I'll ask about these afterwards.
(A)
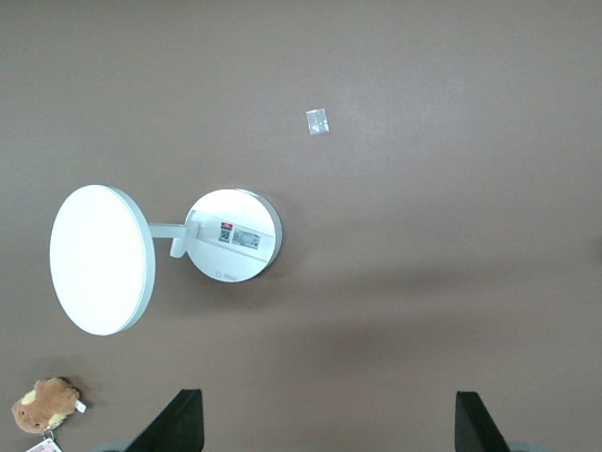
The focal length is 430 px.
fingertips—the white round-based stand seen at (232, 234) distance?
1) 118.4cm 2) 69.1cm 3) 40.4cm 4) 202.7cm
3
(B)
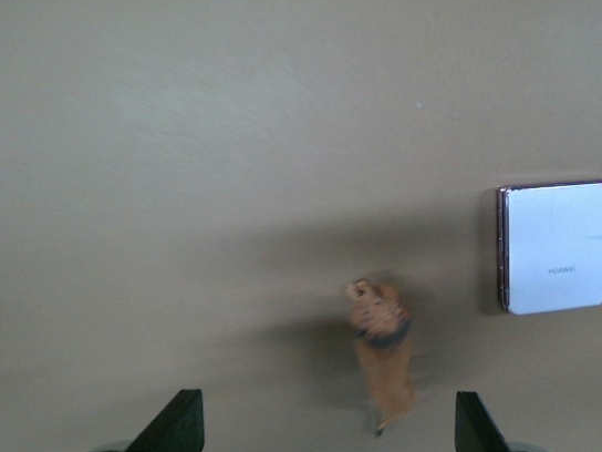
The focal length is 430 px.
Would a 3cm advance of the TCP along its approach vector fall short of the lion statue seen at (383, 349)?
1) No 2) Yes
2
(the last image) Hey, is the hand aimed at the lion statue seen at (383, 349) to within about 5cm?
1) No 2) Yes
2
